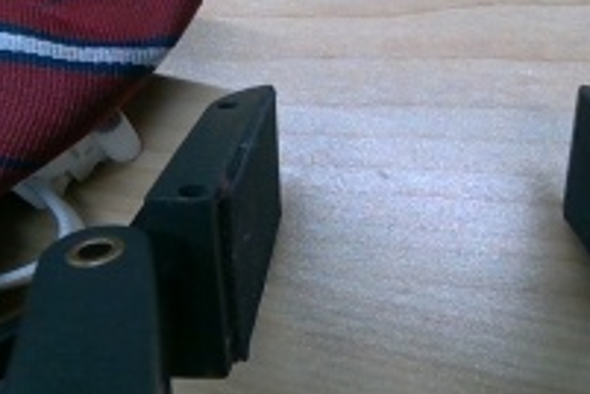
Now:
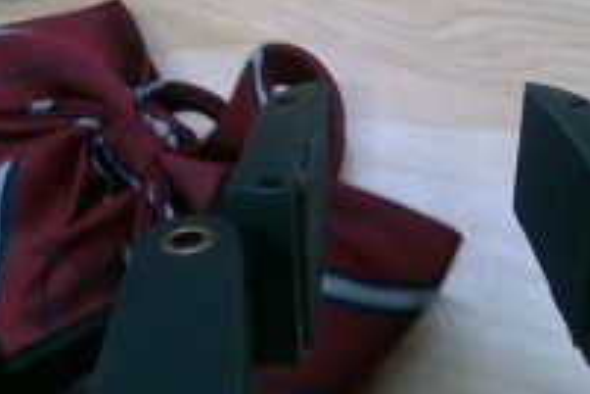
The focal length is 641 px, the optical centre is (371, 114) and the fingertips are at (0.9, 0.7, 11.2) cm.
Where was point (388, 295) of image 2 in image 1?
[99, 52]
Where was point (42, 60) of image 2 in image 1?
out of view
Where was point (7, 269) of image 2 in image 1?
out of view
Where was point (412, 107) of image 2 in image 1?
out of view
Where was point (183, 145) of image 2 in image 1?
out of view
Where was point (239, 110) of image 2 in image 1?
out of view
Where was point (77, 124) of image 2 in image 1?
out of view
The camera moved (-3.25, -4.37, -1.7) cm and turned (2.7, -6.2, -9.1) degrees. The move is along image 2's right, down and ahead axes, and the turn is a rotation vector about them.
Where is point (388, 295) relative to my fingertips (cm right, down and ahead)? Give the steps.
Match in image 1: (99, 52)
Lens distortion: small
Corrected for the turn = (99, 52) rotated by (-2.7, 6.2, 9.1) degrees = (188, 49)
Shift in y = 49 - 295 = -246 px
Pixels from centre = 49 - 114 = -65 px
Depth = (focal length · move down - pixels from centre · move ahead) / shift = (641 · (-4.37) - (-65) · (-1.7)) / (-246) = (-2801.17 - 110.5) / (-246) = -2911.67 / (-246) = 11.8 cm
Right of the camera = (x - centre x) · depth / focal length = (388 - 371) · 11.8 / 641 = 0.3 cm
Down from the camera = (y - centre y) · depth / focal length = (295 - 114) · 11.8 / 641 = 3.3 cm
Offset = (right, down, depth) - fingertips = (0.3, 3.3, 11.8) - (0.9, 0.7, 11.2) = (-0.6, 2.6, 0.6) cm
Would the fingertips close on that exact spot? no
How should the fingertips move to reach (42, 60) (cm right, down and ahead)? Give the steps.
Match in image 1: out of view, so can't triangulate
Depth ≈ 14.4 cm
Right of the camera = (x - centre x) · depth / focal length = (42 - 371) · 14.4 / 641 = -7.4 cm
Down from the camera = (y - centre y) · depth / focal length = (60 - 114) · 14.4 / 641 = -1.2 cm
Offset = (right, down, depth) - fingertips = (-7.4, -1.2, 14.4) - (0.9, 0.7, 11.2) = (-8.3, -1.9, 3.2) cm
Would the fingertips close on that exact spot? no
